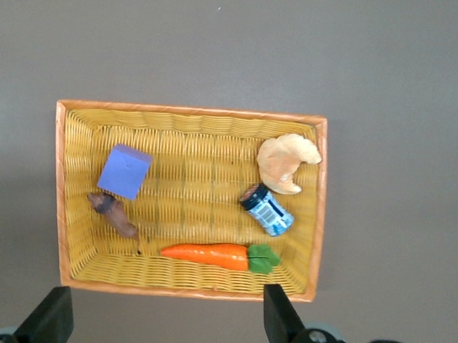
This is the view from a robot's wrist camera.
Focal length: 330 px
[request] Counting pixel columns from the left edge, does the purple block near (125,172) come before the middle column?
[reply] yes
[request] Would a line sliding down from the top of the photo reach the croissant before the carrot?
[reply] yes
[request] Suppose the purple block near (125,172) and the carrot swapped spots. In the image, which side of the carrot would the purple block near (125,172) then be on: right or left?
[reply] right
